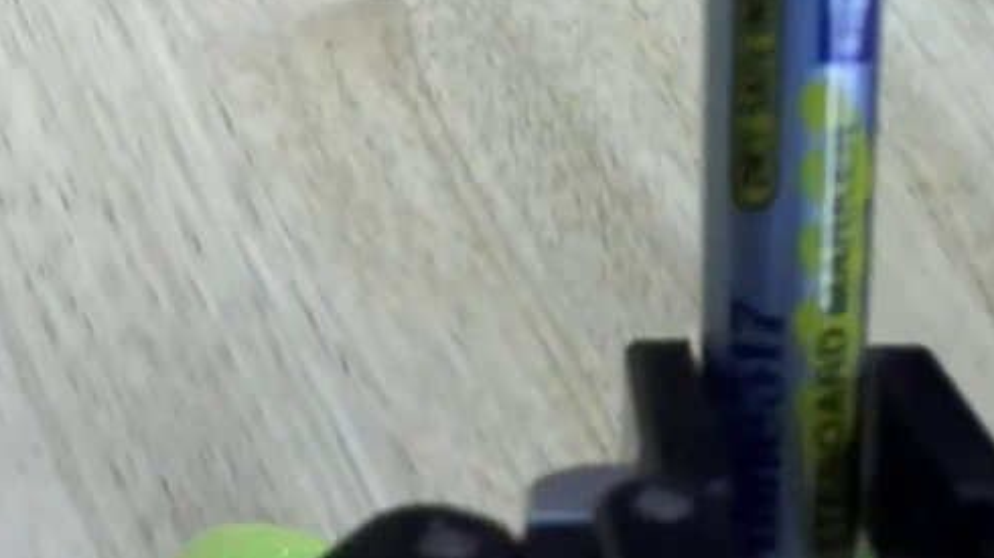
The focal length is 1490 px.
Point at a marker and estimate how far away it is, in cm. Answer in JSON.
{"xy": [792, 163], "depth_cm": 15.1}
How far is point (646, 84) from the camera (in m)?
0.351
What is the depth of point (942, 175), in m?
0.373
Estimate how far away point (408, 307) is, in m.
0.300
